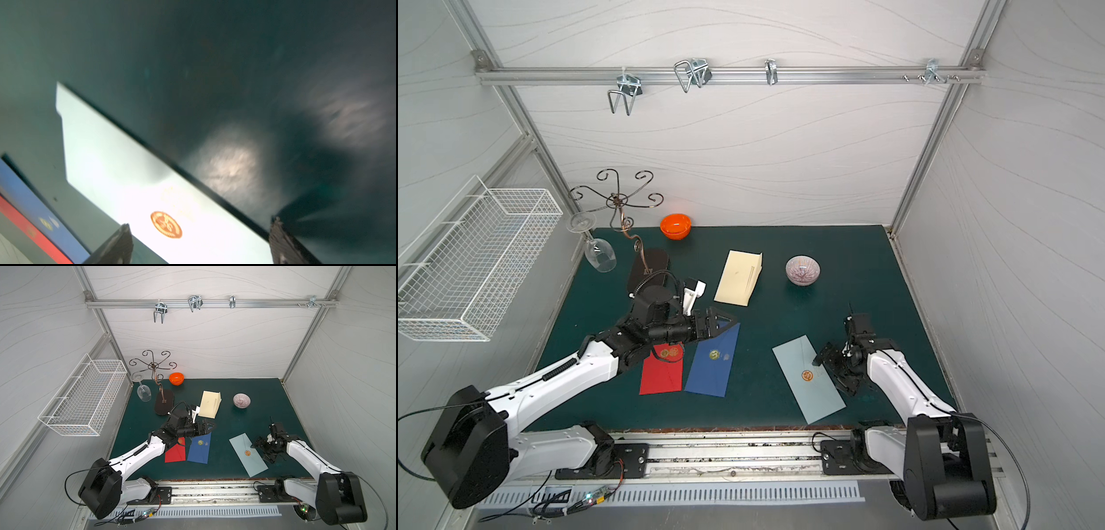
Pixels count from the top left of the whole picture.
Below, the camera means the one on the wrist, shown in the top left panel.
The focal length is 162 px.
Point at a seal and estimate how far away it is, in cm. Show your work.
Location: (165, 225)
Edges: (152, 212), (180, 237)
Size in pixels = √((180 - 152)² + (237 - 212)²) = 38 px
Physical size ≈ 3.1 cm
Depth = focal length × physical size / size in pixels = 162 × 3.1 / 38 = 13.2 cm
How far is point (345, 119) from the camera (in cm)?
6.0
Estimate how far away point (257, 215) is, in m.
0.096
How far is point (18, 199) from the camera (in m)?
0.272
